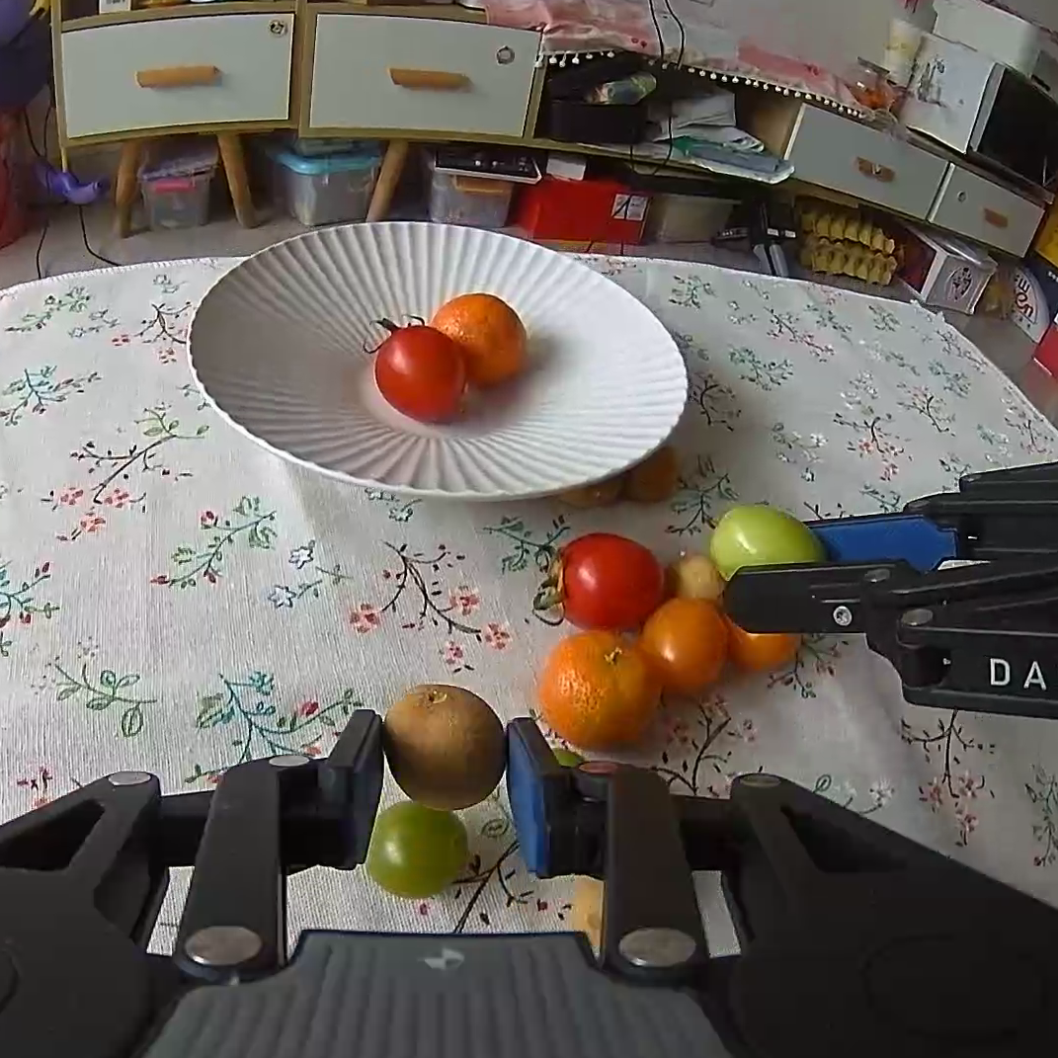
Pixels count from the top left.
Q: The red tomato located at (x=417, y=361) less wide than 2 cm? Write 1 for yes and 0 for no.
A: 0
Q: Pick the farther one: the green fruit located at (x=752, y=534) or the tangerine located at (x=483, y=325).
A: the tangerine
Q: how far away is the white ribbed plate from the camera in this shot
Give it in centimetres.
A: 30.5 cm
